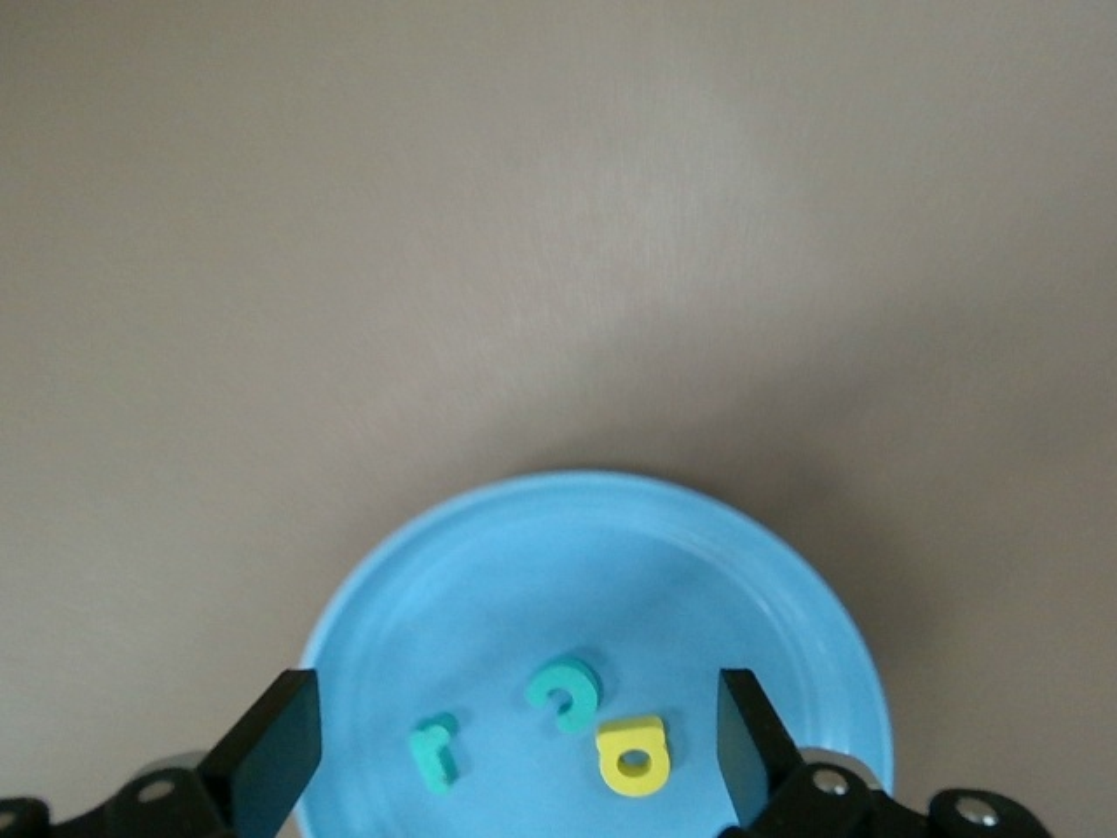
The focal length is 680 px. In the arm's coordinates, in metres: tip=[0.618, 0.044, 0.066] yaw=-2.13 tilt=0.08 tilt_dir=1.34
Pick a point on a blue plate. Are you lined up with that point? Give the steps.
Blue plate: pixel (630, 575)
Spot straight below the gripper: (550, 581)
Offset right in the picture: about 0.028 m
Offset up in the picture: about 0.003 m
Picture right, in the arm's axes = (cos(yaw), sin(yaw)) = (cos(-2.13), sin(-2.13)) = (-0.531, -0.848)
Picture up, in the arm's axes = (-sin(yaw), cos(yaw)) = (0.848, -0.531)
Move = offset right * picture right + offset up * picture up = 0.028 * (-0.531, -0.848) + 0.003 * (0.848, -0.531) = (-0.012, -0.025) m
Goal = tip + move = (0.618, 0.044) + (-0.012, -0.025) = (0.606, 0.019) m
Distance to move = sqrt((-0.012)^2 + (-0.025)^2) = 0.028 m
Lined up (within 0.02 m)? 0.028 >= 0.02, so no
